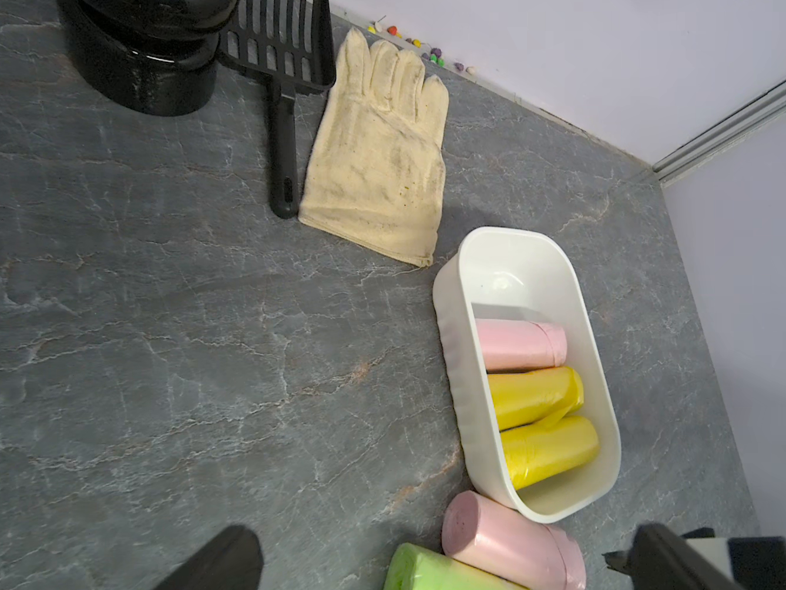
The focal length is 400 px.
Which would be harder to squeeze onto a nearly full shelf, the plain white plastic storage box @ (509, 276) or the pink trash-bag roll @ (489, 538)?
the plain white plastic storage box
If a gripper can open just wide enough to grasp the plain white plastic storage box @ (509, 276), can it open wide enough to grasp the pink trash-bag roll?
yes
